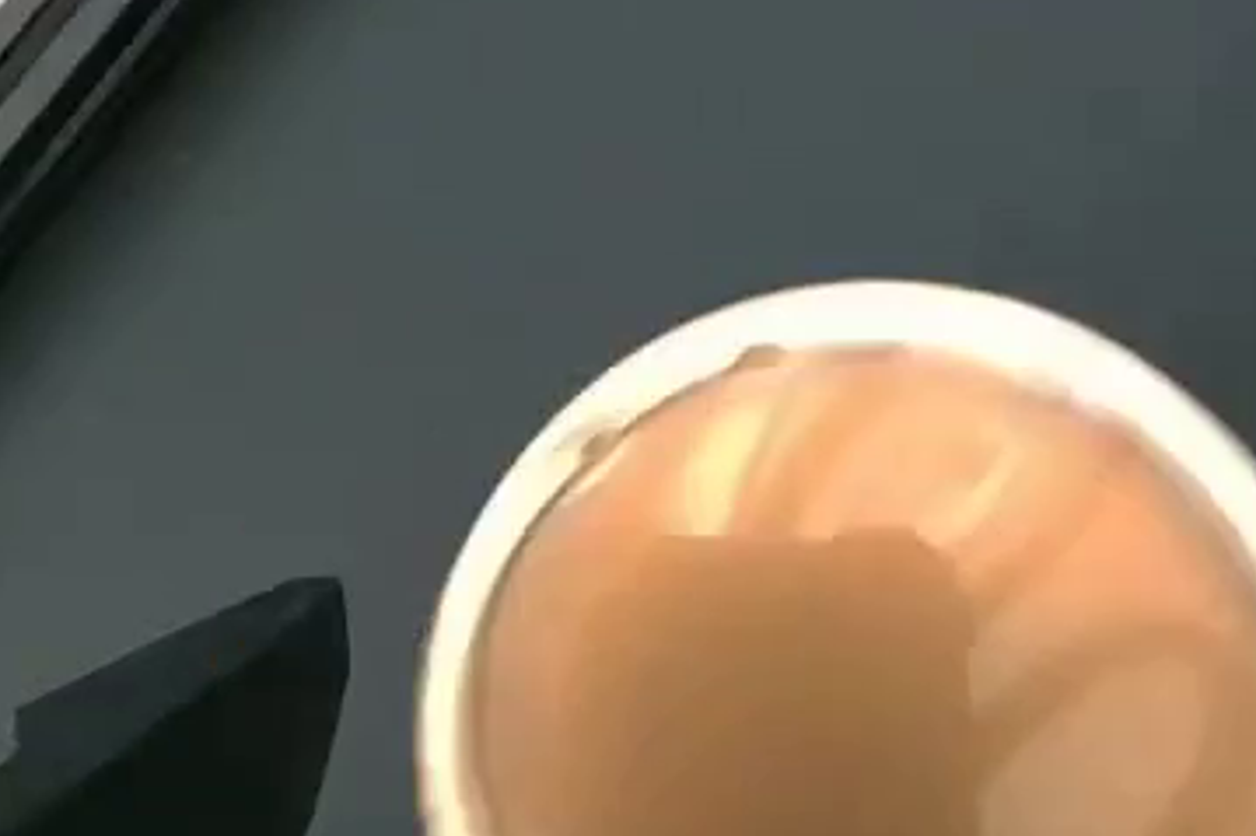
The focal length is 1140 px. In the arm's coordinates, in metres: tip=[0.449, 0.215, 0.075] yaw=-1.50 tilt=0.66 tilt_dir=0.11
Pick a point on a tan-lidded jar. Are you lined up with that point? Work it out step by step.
Tan-lidded jar: at (890, 687)
Where the gripper would land, going straight down: (751, 647)
Error right in the picture ≈ 0.007 m
Error up in the picture ≈ -0.008 m
Picture right, in the arm's axes = (cos(yaw), sin(yaw)) = (cos(-1.50), sin(-1.50)) = (0.071, -0.997)
Picture up, in the arm's axes = (-sin(yaw), cos(yaw)) = (0.997, 0.071)
Move = error right × picture right + error up × picture up = 0.007 × (0.071, -0.997) + (-0.008) × (0.997, 0.071) = (-0.007, -0.008) m
Target = tip + move = (0.449, 0.215) + (-0.007, -0.008) = (0.442, 0.207) m
Distance to move = √((-0.007)² + (-0.008)²) = 0.011 m
Lined up (within 0.02 m)? 0.011 < 0.02, so yes
